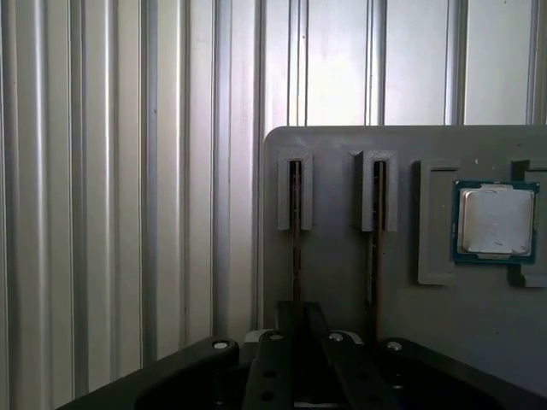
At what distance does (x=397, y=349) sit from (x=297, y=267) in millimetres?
67

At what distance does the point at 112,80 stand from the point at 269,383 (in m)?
0.170

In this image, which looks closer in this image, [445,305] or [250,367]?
[250,367]

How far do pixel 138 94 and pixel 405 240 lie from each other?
156 millimetres

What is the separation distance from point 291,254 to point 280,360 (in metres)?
0.077

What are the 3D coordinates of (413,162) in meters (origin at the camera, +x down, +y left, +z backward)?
(-0.022, -0.066, -0.161)

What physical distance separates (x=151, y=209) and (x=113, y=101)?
0.062m

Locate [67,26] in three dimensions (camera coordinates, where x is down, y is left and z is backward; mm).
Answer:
(-99, 111, -180)

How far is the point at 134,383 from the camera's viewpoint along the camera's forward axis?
0.083 metres

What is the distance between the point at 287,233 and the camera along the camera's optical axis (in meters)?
0.168

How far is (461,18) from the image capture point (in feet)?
0.541

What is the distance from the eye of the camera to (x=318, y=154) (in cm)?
16.5

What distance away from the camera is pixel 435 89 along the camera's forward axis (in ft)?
0.544

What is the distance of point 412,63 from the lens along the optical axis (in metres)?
0.167

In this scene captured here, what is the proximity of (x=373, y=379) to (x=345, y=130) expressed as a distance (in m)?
0.115

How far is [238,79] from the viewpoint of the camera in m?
0.174

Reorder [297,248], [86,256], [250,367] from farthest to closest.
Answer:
[86,256] > [297,248] > [250,367]

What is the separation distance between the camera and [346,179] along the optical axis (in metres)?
0.164

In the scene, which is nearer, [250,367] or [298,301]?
[250,367]

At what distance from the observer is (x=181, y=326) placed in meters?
0.181

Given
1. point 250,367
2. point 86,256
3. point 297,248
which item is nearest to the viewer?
point 250,367

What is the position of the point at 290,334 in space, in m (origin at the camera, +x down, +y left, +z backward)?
(0.044, -0.006, -0.119)
